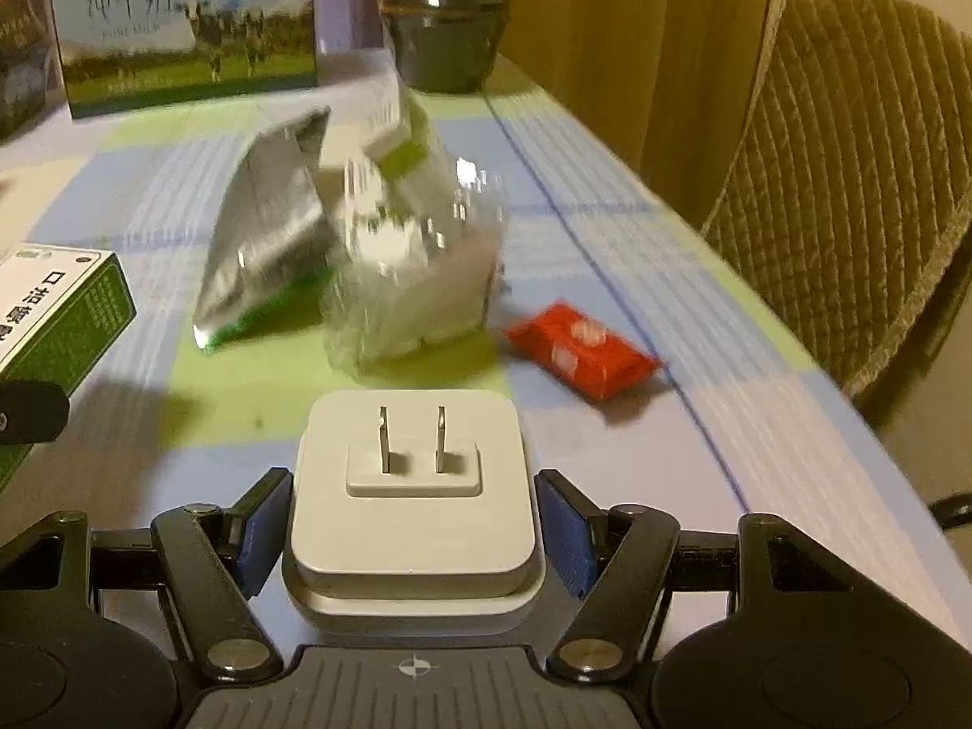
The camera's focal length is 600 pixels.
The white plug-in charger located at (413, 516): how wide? 5.0 centimeters or so.
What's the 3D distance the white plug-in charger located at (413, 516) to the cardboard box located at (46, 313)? roughly 13.7 centimeters
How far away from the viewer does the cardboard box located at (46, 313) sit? Its depth is about 16.9 centimeters.
